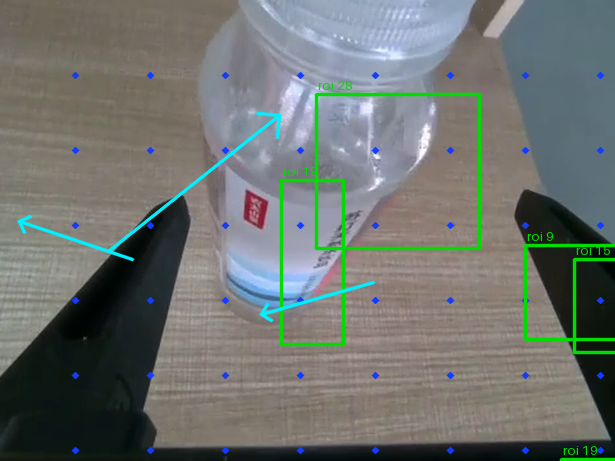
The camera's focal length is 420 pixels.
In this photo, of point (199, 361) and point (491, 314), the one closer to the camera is point (199, 361).
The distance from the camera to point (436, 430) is 22.6 cm.
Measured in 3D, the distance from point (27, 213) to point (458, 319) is 25.6 cm.
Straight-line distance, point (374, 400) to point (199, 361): 9.6 cm.
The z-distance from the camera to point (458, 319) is 25.4 cm.
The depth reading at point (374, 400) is 22.7 cm.
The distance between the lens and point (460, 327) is 25.2 cm.
